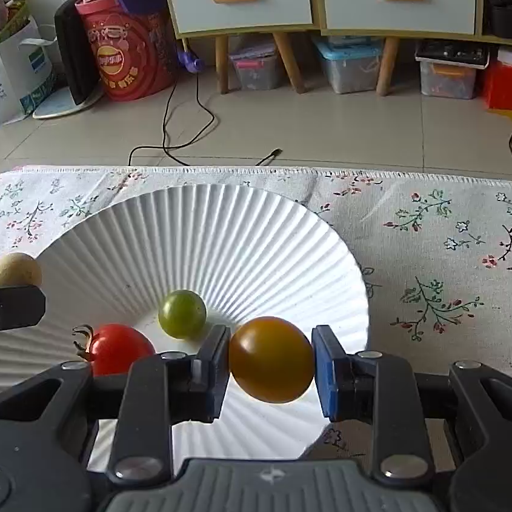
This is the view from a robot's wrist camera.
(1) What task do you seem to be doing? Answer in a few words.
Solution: Handling small tomatoes with a gripper
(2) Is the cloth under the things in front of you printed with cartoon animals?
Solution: No, the cloth is printed with small flowers and leafy sprigs.
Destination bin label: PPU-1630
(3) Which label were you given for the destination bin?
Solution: The destination bin label is PPU-1630.
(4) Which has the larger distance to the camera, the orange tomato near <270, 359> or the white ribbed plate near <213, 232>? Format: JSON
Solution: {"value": "white ribbed plate"}
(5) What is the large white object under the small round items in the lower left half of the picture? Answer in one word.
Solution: Plate
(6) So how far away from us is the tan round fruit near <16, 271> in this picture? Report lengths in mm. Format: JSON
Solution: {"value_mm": 180}
